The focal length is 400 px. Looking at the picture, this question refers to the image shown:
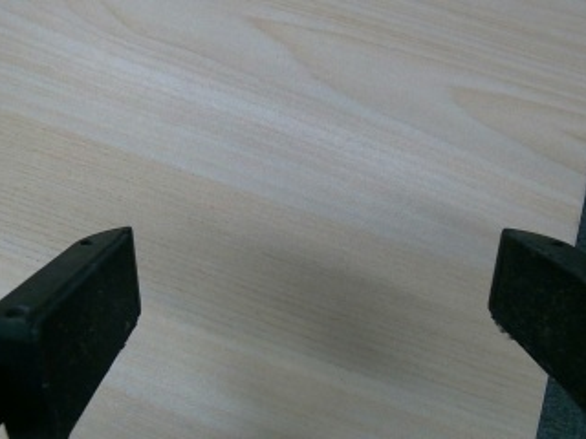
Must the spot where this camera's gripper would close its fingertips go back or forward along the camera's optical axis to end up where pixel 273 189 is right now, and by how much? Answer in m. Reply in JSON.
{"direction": "forward", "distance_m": 0.038}

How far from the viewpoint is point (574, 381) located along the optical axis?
7.4 cm

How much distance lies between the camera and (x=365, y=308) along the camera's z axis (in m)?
0.144

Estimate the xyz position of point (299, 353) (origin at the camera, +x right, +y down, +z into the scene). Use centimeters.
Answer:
(0.2, 4.7, 14.0)

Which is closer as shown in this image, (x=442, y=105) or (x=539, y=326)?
(x=539, y=326)

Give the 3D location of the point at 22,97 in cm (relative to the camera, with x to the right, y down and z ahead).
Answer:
(-10.8, -4.9, 15.4)

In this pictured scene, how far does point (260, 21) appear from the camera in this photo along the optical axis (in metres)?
0.163

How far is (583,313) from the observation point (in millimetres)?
71

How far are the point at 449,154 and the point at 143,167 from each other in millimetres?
118

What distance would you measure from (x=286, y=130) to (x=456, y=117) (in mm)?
68

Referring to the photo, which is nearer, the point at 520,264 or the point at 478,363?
the point at 520,264

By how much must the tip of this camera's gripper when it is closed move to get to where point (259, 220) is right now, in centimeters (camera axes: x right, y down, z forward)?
(-1.8, -0.6, 3.6)

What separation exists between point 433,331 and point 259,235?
2.81 inches

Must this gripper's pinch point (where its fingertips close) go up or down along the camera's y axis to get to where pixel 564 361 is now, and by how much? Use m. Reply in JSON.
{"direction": "down", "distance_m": 0.020}

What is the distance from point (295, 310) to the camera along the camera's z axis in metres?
0.143

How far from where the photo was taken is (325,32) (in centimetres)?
16.4

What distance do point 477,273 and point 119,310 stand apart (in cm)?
12.3

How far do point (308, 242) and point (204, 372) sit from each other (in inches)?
2.32

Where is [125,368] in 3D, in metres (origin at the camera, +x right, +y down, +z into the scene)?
(-0.059, 0.052, 0.137)

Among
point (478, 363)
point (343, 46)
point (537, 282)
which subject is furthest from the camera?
point (343, 46)

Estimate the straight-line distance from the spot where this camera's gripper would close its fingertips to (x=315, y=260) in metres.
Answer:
0.035

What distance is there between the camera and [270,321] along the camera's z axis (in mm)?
142

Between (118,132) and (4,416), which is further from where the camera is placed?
(118,132)

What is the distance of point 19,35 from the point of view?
0.160 metres

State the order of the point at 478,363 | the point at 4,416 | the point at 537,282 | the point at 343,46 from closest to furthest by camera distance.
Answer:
the point at 4,416
the point at 537,282
the point at 478,363
the point at 343,46

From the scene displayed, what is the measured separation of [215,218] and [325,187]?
43 mm

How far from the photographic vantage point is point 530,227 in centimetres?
15.3
